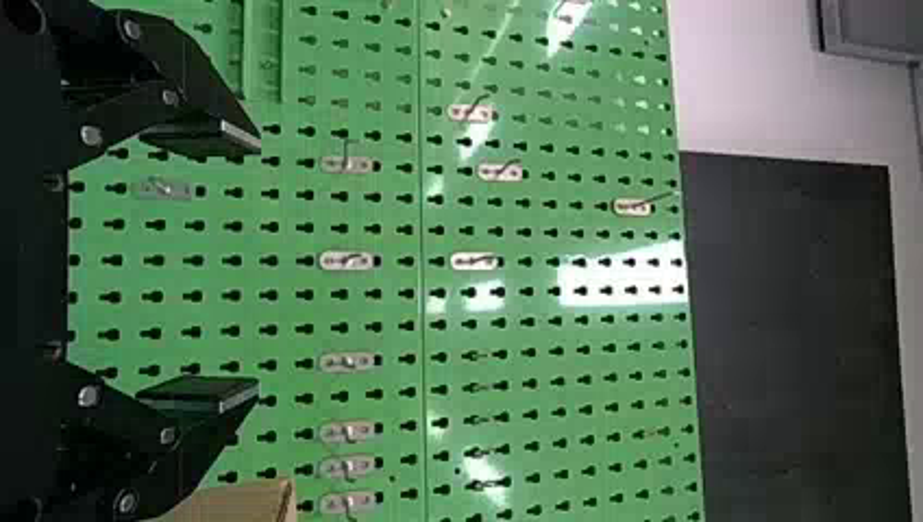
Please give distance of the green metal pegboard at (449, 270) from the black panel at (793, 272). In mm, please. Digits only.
858
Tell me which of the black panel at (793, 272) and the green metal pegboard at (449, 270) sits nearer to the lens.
green metal pegboard
